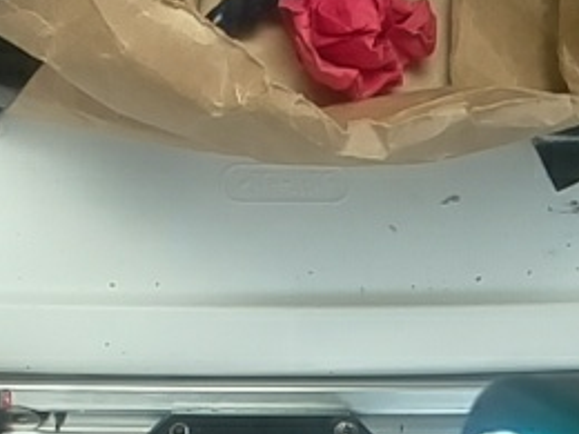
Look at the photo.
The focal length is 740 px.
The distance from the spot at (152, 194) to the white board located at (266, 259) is 5cm.
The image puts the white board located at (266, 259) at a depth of 29cm.
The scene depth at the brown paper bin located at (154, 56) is 17cm.
